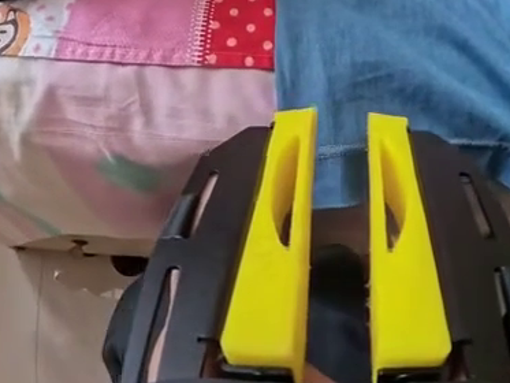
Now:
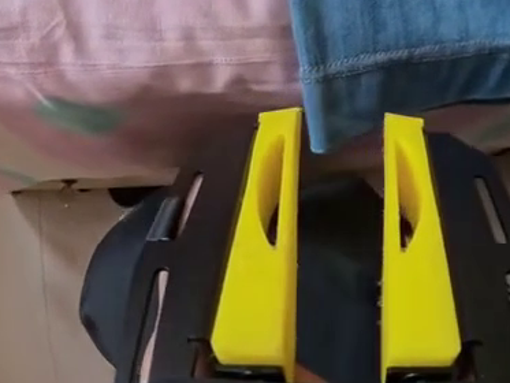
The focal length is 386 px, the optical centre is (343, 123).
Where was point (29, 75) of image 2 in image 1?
[102, 136]
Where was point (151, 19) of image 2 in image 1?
[205, 106]
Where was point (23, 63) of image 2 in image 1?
[100, 126]
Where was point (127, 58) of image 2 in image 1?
[184, 132]
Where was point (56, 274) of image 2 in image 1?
[51, 329]
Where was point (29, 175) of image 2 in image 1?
[56, 227]
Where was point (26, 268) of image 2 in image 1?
[22, 320]
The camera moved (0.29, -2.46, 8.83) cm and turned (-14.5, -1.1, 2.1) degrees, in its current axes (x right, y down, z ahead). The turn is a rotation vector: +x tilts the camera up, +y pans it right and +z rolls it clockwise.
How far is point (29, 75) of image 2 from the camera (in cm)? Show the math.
Same point in image 1: (102, 136)
Lens distortion: too large to triangulate
Depth ~ 19.5 cm
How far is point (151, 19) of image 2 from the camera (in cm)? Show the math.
Same point in image 1: (205, 106)
Lens distortion: too large to triangulate
Depth ~ 20.3 cm
